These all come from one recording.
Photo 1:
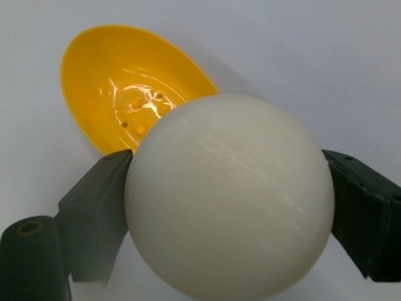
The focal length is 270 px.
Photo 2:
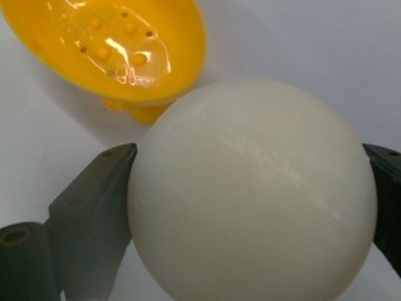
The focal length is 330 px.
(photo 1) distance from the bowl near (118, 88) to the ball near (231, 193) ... 0.139 m
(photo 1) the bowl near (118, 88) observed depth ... 0.184 m
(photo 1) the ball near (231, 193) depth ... 0.072 m
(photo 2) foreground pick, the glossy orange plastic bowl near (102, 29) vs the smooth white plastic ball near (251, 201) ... the smooth white plastic ball
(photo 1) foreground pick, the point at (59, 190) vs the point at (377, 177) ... the point at (377, 177)
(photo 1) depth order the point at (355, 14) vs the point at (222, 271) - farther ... the point at (355, 14)
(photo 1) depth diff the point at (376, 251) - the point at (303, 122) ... -0.135 m
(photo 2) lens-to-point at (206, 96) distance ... 0.080 m
